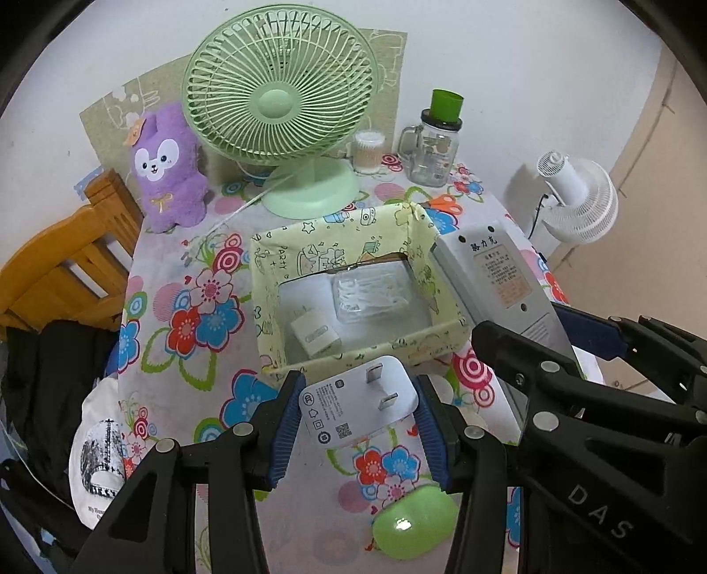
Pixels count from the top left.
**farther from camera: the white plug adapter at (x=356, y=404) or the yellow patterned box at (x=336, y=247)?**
The yellow patterned box

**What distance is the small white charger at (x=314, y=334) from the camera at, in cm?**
28.4 centimeters

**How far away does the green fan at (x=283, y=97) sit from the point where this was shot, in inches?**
7.8 inches

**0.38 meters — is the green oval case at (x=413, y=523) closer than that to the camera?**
Yes

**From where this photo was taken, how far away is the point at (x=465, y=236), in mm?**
123 millimeters

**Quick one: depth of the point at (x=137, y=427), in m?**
0.242 meters

